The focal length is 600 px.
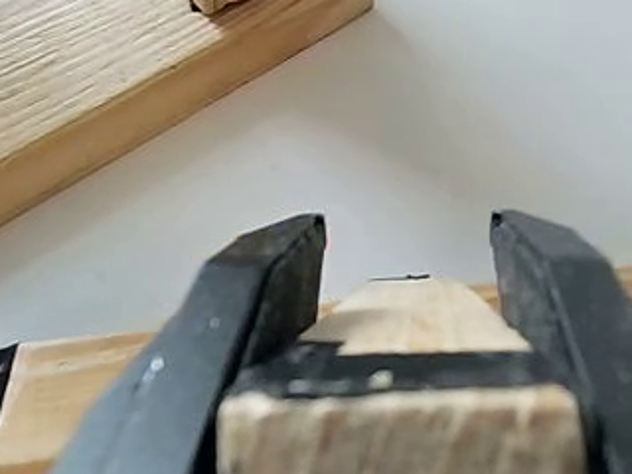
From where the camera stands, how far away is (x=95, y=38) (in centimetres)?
22.2

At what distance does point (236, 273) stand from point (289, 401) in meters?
0.024

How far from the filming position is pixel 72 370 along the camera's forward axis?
18.3 cm

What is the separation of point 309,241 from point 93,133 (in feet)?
0.476

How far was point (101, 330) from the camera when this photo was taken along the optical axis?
0.207 metres

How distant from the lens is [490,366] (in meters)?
0.059

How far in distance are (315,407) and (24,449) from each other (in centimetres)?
14.5

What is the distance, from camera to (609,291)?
2.64 inches

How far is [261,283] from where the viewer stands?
0.250ft

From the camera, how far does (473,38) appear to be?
23.2 centimetres

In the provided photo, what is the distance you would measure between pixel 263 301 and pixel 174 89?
0.164 metres

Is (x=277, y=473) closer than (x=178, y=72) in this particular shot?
Yes

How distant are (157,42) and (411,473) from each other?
195 mm

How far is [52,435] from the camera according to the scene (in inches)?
6.96

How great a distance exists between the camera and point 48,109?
213 mm

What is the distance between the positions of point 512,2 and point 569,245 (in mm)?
194

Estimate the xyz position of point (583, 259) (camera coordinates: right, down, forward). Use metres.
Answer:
(0.034, 0.003, 0.072)

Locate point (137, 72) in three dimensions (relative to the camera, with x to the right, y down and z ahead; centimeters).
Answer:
(-5.9, -5.6, 21.5)

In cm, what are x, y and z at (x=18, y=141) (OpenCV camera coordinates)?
(-9.2, -3.1, 21.0)

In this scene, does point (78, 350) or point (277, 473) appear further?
point (78, 350)
